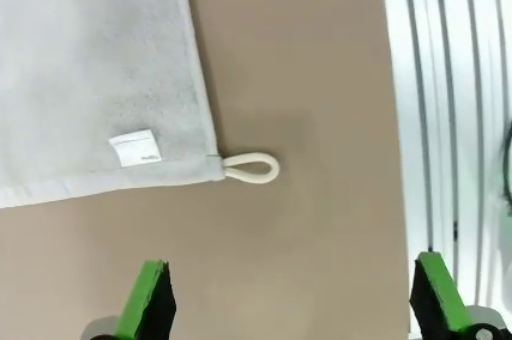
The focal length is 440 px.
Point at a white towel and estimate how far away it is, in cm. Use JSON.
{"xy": [43, 20], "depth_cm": 25.9}
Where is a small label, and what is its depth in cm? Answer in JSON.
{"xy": [134, 149], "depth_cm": 28.8}
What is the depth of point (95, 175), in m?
0.297
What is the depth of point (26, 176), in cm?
30.0
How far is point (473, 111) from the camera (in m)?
0.412
